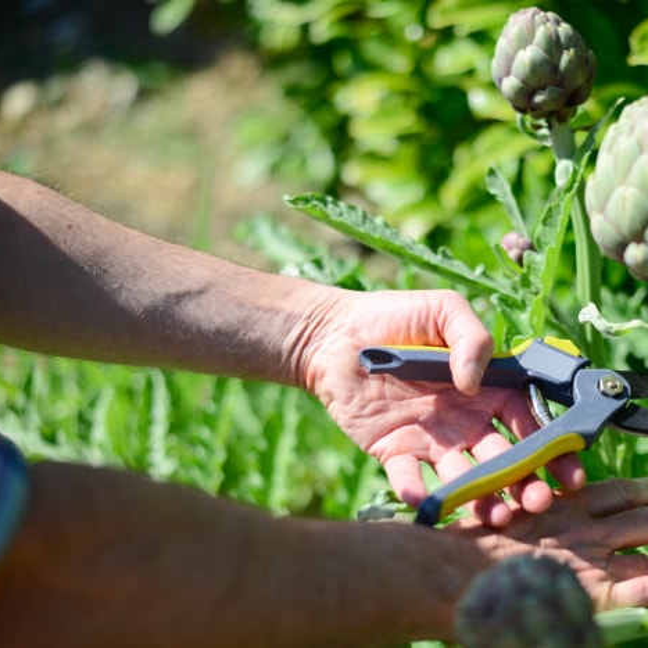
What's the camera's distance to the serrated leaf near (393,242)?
1067 mm
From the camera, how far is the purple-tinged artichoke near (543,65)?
1010 mm
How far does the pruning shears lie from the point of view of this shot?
982 mm
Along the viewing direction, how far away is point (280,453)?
1429 mm
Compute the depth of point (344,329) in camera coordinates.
1066 mm
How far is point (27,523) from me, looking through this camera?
789 mm
